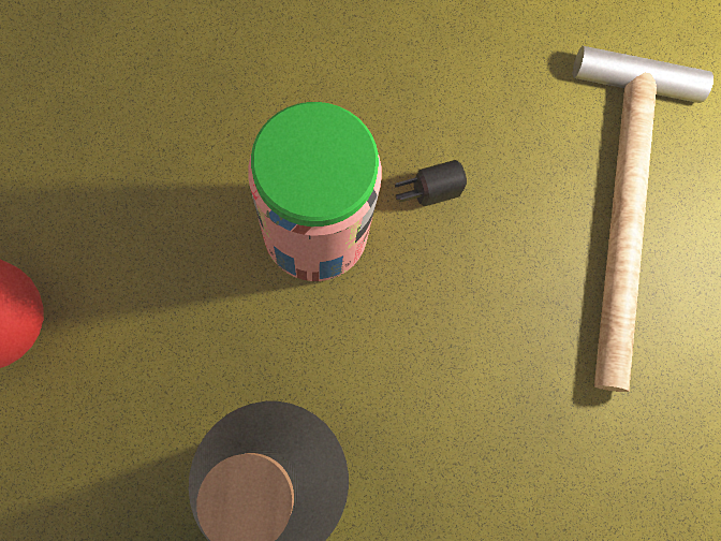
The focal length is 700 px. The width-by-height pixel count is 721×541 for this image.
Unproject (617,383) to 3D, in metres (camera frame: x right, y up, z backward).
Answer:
(0.190, -0.084, -0.516)

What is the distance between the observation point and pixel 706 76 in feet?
1.904

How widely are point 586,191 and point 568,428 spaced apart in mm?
194

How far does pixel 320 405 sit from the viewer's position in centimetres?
52.4

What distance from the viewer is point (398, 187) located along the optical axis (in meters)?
0.569

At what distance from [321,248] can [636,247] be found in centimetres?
25.8

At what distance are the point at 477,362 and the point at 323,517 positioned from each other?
10.04 inches

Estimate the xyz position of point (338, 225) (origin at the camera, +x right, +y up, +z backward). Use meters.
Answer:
(-0.013, 0.027, -0.419)

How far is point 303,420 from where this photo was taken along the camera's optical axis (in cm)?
32.7

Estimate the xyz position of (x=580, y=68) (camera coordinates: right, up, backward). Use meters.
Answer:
(0.184, 0.169, -0.581)

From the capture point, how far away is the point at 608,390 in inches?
21.13

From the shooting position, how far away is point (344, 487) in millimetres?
329

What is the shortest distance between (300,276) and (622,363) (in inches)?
9.83

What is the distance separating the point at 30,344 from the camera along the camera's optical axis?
49.0cm

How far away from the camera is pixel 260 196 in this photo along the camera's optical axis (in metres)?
0.419

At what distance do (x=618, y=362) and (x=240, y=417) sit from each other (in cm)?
31.5

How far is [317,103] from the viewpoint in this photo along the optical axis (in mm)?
418
